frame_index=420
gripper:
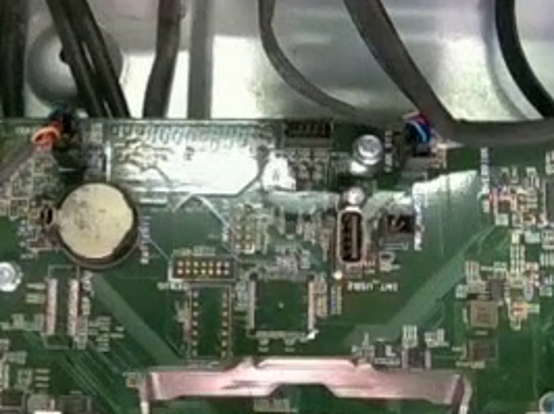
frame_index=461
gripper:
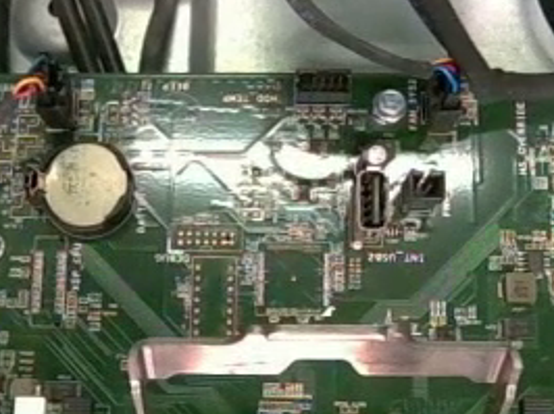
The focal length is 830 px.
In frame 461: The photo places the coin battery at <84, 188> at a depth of 19.0 cm.
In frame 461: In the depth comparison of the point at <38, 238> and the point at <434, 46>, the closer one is the point at <38, 238>.
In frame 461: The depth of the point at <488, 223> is 19.5 cm.
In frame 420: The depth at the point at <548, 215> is 22.1 cm.
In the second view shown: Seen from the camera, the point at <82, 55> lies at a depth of 21.7 cm.
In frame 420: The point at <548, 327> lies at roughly 21.2 cm from the camera.
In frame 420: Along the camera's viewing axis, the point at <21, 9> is 24.8 cm out.
